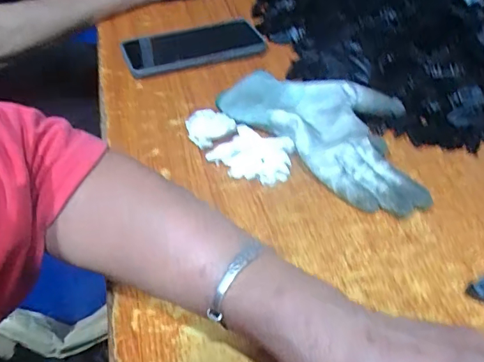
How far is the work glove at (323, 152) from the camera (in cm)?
42.4
